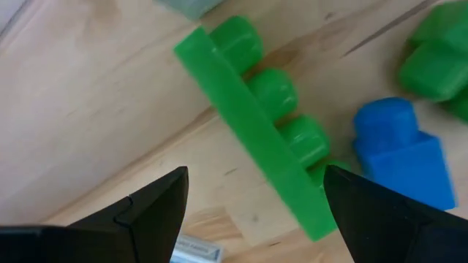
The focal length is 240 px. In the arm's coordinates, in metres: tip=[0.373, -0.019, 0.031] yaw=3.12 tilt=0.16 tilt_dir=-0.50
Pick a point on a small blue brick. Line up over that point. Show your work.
Small blue brick: pixel (400, 154)
Spot straight below the gripper: (259, 163)
Gap right in the image ≈ 0.068 m
Gap up in the image ≈ 0.007 m
Image right, in the arm's axes = (cos(yaw), sin(yaw)) = (cos(3.12), sin(3.12)) = (-1.000, 0.022)
Image up, in the arm's axes = (-sin(yaw), cos(yaw)) = (-0.022, -1.000)
Move = gap right × image right + gap up × image up = 0.068 × (-1.000, 0.022) + 0.007 × (-0.022, -1.000) = (-0.068, -0.006) m
Target = tip + move = (0.373, -0.019) + (-0.068, -0.006) = (0.305, -0.025) m
Distance to move = √((-0.068)² + (-0.006)²) = 0.068 m
Already lined up (within 0.02 m)? 0.068 ≥ 0.02, so no
